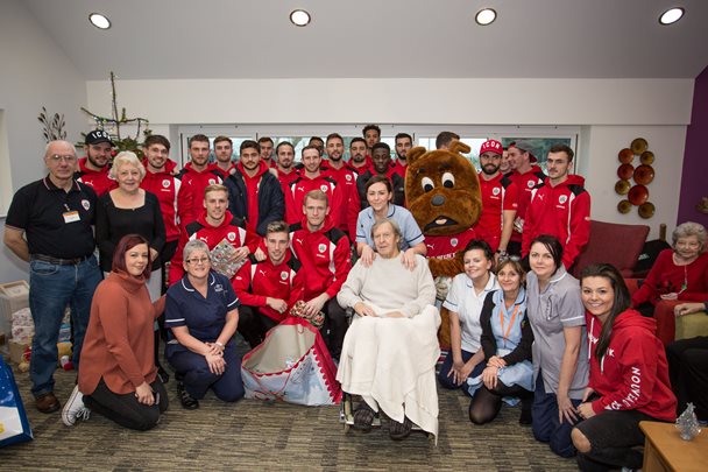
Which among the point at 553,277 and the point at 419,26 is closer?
the point at 553,277

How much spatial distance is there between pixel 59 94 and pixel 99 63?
0.58 meters

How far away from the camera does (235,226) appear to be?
334cm

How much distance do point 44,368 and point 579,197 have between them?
12.3ft

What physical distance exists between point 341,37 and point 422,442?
4.01 metres

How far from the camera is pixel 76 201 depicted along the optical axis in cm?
279

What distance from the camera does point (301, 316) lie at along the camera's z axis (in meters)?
3.00

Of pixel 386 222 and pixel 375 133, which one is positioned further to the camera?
pixel 375 133

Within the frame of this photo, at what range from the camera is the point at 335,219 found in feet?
12.5

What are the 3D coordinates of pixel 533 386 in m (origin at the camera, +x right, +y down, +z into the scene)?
(1.07, 0.89, 2.68)

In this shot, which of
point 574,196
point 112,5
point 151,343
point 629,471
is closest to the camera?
point 629,471

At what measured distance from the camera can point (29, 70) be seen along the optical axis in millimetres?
4574

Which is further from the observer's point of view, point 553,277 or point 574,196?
point 574,196

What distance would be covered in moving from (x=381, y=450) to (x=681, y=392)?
1.83m

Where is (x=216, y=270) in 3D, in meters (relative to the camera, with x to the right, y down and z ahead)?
(-0.97, 0.25, 3.15)

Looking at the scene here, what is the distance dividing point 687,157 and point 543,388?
4.36 meters

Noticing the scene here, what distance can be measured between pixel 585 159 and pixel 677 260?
259 centimetres

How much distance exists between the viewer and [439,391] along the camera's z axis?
3086mm

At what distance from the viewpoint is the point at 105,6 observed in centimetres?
457

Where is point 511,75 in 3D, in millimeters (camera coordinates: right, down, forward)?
(1815, -1849, 5172)

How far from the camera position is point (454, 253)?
3.31 meters

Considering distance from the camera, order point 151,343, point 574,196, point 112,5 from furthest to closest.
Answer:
1. point 112,5
2. point 574,196
3. point 151,343

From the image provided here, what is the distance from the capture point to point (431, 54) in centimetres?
494
